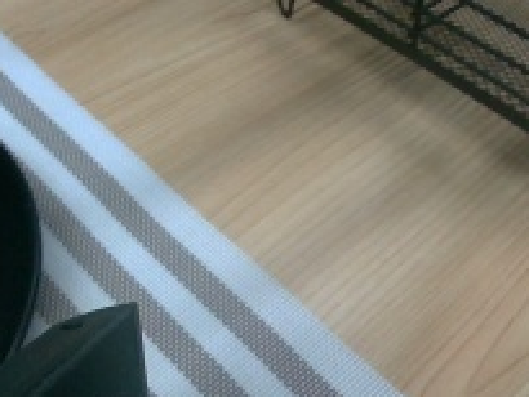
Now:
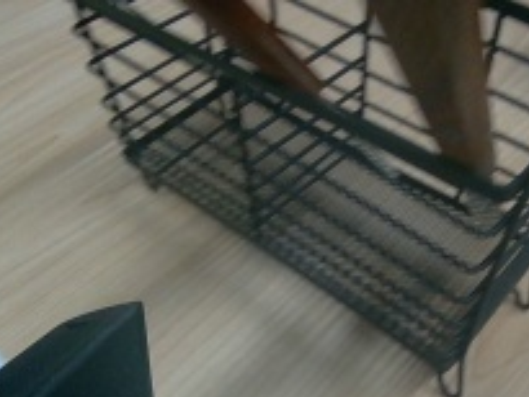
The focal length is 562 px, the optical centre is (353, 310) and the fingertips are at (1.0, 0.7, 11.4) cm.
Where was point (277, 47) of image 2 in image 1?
out of view
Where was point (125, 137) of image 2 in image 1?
out of view
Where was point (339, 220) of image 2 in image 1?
[497, 44]
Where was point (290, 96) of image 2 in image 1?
out of view
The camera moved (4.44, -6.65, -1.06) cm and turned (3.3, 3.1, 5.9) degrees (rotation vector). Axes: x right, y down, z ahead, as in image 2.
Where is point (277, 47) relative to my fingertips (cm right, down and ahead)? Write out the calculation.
In image 1: out of view, so can't triangulate
Depth by eye ≈ 15.1 cm
Right of the camera = (x - centre x) * depth / focal length = (277 - 353) * 15.1 / 562 = -2.0 cm
Down from the camera = (y - centre y) * depth / focal length = (47 - 310) * 15.1 / 562 = -7.1 cm
Offset = (right, down, depth) - fingertips = (-2.0, -7.1, 15.1) - (1.0, 0.7, 11.4) = (-3.0, -7.8, 3.7) cm
Would the fingertips close on that exact spot? no
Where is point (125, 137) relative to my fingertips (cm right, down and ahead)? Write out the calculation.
In image 1: out of view, so can't triangulate
Depth by eye ≈ 28.9 cm
Right of the camera = (x - centre x) * depth / focal length = (125 - 353) * 28.9 / 562 = -11.7 cm
Down from the camera = (y - centre y) * depth / focal length = (137 - 310) * 28.9 / 562 = -8.9 cm
Offset = (right, down, depth) - fingertips = (-11.7, -8.9, 28.9) - (1.0, 0.7, 11.4) = (-12.7, -9.6, 17.5) cm
Would the fingertips close on that exact spot? no
